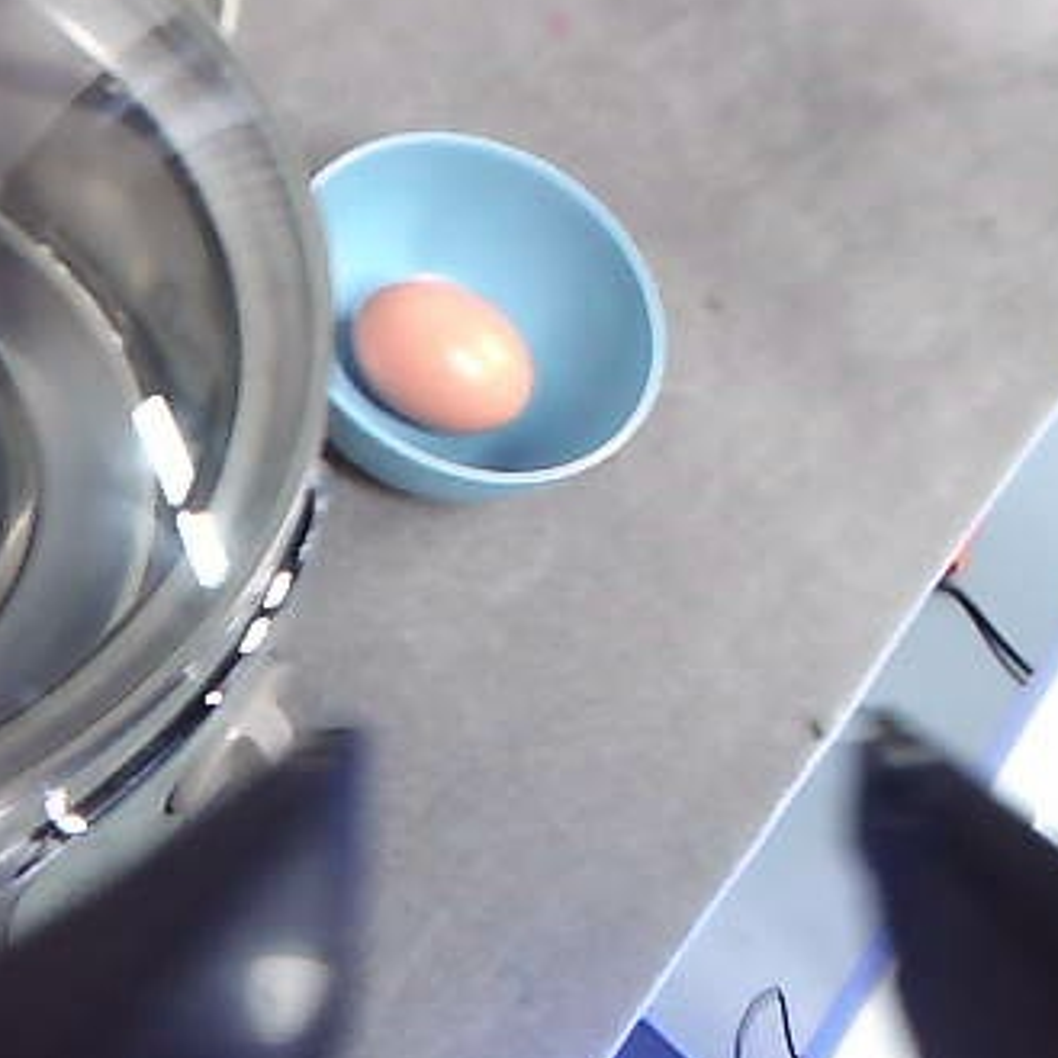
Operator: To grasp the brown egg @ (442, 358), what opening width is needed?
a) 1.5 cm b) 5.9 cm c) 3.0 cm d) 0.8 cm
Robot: b
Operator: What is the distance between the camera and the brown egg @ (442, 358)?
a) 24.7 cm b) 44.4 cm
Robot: b
